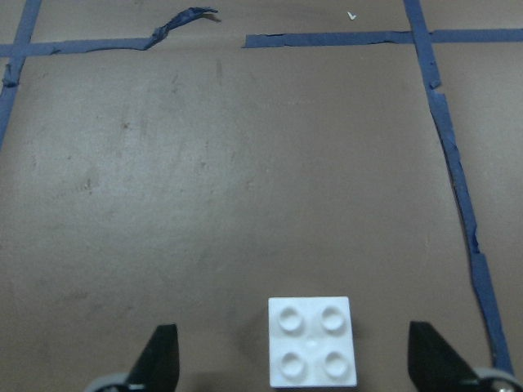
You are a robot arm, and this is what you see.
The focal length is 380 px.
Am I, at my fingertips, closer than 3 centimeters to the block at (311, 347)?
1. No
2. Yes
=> 2
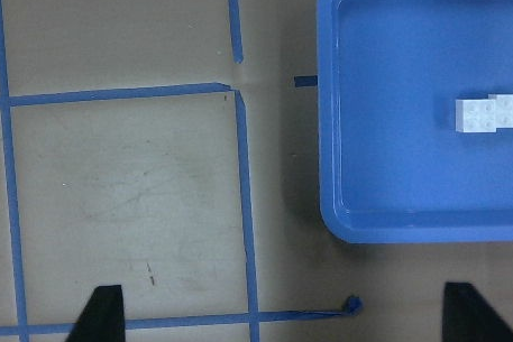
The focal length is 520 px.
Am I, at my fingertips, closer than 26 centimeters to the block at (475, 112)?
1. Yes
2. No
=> 2
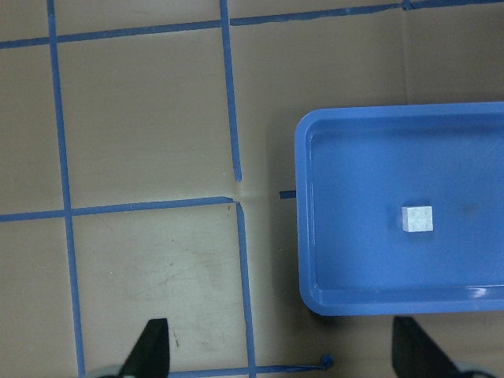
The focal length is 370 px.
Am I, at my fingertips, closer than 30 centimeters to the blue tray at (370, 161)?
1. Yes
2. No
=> 2
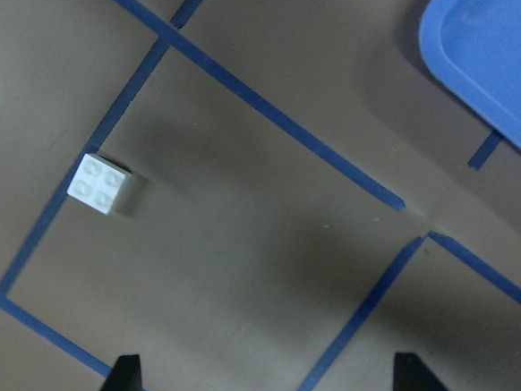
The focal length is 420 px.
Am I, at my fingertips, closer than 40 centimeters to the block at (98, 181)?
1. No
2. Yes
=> 2
